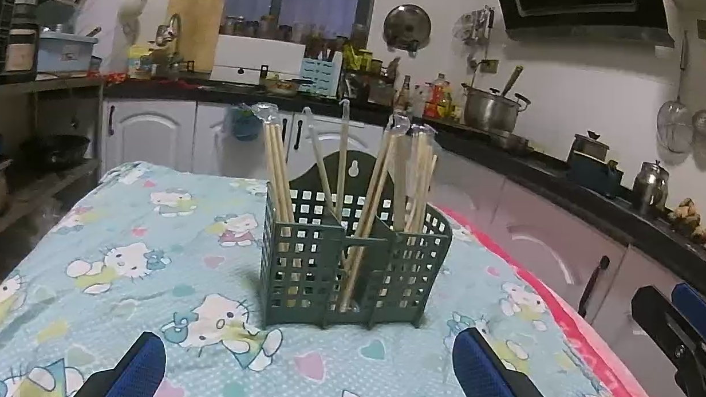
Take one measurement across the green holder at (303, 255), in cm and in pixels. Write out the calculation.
Physical size ≈ 17.6 cm
Opposite edges: (353, 323), (358, 151)
Apparent size = √((358 − 353)² + (323 − 151)²) = 172 px
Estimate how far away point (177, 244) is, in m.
0.449
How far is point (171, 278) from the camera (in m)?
0.372
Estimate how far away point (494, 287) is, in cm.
46.7
